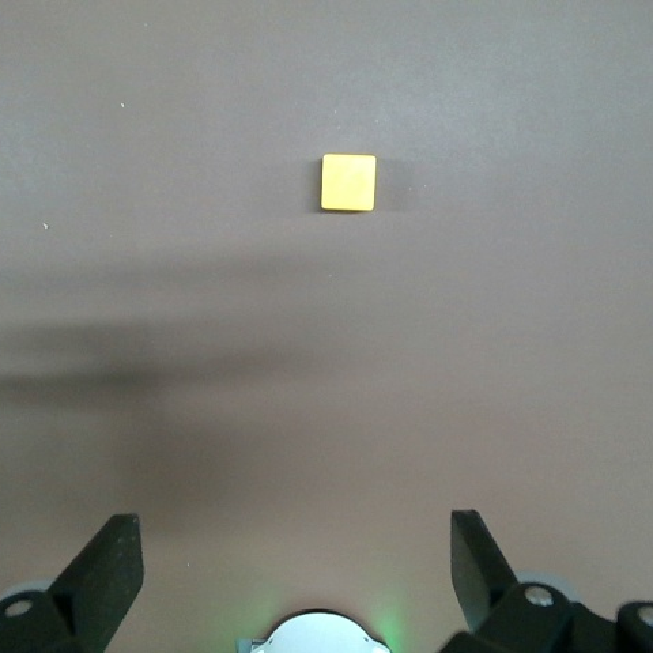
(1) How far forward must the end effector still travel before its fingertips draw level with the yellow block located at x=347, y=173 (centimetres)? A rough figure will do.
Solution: 35
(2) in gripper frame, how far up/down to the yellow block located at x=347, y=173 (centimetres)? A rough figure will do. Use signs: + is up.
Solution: 16
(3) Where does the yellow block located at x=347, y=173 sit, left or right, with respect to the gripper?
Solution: right
